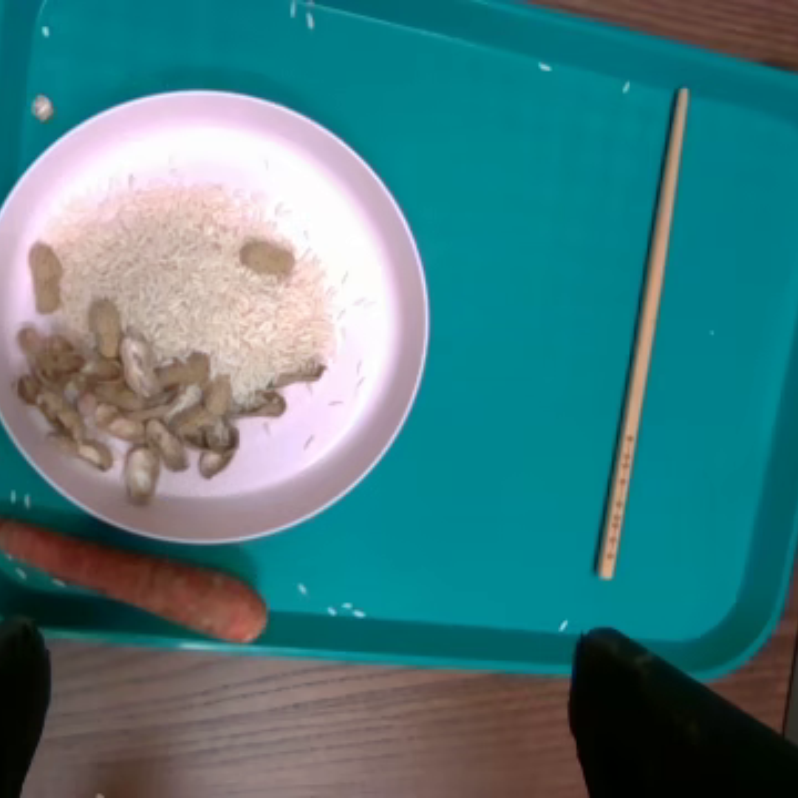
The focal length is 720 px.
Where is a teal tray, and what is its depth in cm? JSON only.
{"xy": [495, 100], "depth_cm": 32.9}
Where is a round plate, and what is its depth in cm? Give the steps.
Location: (189, 136)
Opposite edges: (201, 91), (201, 541)
Span in the image = 541 - 91 = 450 px
Physical span ≈ 18.7 cm
Depth = focal length * physical span / span in the image = 720 * 18.7 / 450 = 29.9 cm
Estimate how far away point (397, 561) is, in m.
0.345
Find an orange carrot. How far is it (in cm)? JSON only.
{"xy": [193, 597], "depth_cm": 30.2}
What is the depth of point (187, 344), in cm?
29.9
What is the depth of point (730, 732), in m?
0.065
